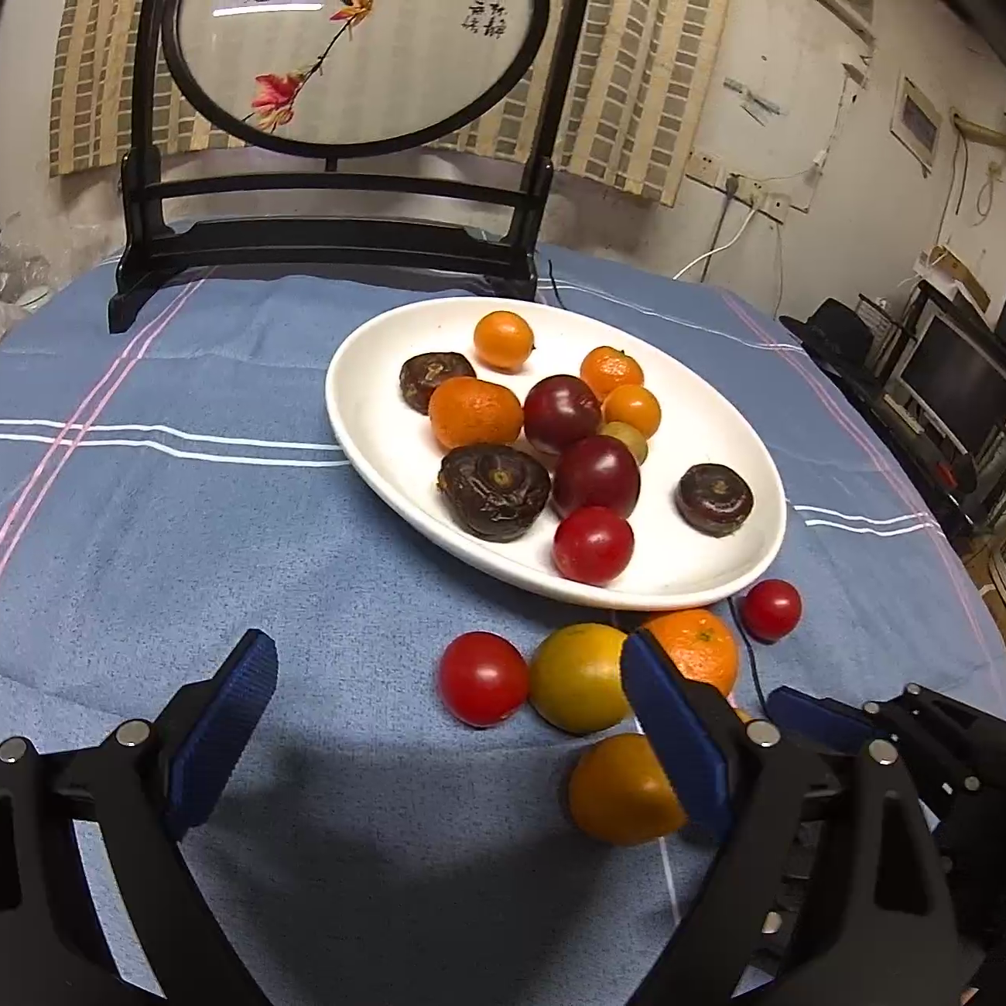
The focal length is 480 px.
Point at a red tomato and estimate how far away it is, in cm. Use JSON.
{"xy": [482, 672], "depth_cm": 14.1}
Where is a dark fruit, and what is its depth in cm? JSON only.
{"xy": [494, 487], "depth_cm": 18.9}
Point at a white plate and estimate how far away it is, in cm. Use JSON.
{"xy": [679, 567], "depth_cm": 20.4}
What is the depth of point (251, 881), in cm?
10.0
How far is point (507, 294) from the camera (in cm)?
40.1
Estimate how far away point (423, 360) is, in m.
0.252
